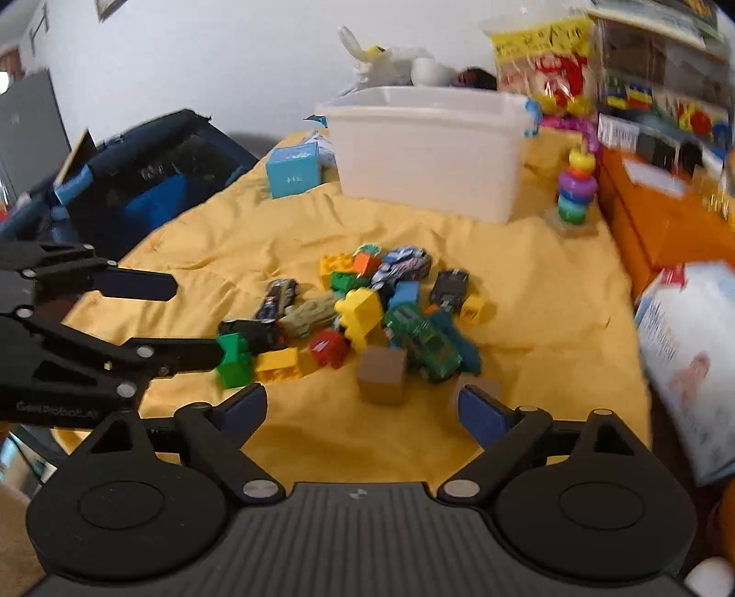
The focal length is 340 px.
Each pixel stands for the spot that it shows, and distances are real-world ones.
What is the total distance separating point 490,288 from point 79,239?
65.8cm

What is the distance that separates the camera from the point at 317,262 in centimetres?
36.3

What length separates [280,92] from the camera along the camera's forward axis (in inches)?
35.74

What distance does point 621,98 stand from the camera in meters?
0.382

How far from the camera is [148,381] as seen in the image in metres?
0.124

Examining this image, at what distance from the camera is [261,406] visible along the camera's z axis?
0.385ft

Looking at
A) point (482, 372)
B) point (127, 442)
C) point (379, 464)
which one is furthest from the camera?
point (482, 372)

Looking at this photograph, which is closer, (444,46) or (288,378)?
(288,378)

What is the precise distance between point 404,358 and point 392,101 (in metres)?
0.462

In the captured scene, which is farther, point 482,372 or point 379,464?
point 482,372

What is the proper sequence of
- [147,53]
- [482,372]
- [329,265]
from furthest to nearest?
[147,53] > [329,265] > [482,372]

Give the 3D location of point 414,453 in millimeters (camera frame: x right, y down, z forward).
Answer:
(32, 92, 203)

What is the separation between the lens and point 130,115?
3.644 ft

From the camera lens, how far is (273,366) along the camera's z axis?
0.837 feet

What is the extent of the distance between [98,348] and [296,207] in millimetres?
399

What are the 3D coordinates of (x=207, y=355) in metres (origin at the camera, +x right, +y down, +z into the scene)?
(-0.079, 0.024, 0.160)

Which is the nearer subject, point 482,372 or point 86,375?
point 86,375

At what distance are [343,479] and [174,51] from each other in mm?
1419

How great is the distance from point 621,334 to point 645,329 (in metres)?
0.024

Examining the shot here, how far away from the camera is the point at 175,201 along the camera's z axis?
2.335ft

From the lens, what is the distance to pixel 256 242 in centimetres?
39.4

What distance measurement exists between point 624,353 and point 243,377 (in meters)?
0.312

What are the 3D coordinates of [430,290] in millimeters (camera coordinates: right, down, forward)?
(61, -16, 309)
